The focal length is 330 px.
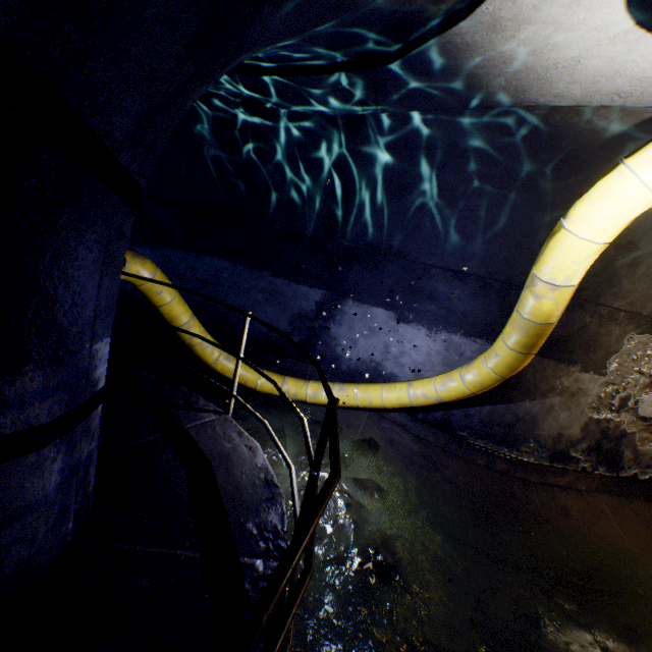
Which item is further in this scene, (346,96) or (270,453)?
(270,453)

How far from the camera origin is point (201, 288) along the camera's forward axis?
23.7ft

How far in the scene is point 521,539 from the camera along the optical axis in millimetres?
4172

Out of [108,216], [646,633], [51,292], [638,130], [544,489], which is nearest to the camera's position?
[51,292]

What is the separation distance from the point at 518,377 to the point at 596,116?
3.29 meters

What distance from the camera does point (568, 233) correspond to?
9.15ft

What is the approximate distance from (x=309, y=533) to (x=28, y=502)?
1.57 m

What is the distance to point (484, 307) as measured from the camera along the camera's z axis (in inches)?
191

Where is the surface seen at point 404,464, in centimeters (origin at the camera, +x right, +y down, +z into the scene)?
(122, 213, 503)

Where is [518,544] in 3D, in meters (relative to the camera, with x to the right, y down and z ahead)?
(2.40, 2.74, 4.08)

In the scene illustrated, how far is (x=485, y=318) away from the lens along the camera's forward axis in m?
4.88

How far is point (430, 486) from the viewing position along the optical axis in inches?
185

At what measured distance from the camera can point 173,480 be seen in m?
2.68

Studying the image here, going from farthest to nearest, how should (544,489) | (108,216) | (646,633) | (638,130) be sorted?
1. (544,489)
2. (646,633)
3. (638,130)
4. (108,216)

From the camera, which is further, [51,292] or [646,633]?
[646,633]

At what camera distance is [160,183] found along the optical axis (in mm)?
6539

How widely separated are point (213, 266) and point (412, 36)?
5.54 metres

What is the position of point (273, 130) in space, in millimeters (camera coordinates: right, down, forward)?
(-825, -3067, 5125)

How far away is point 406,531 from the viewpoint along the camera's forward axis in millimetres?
4047

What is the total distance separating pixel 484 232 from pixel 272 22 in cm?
373

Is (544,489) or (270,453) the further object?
(544,489)

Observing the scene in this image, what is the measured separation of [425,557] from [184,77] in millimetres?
4774

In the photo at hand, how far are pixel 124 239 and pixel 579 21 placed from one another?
299cm
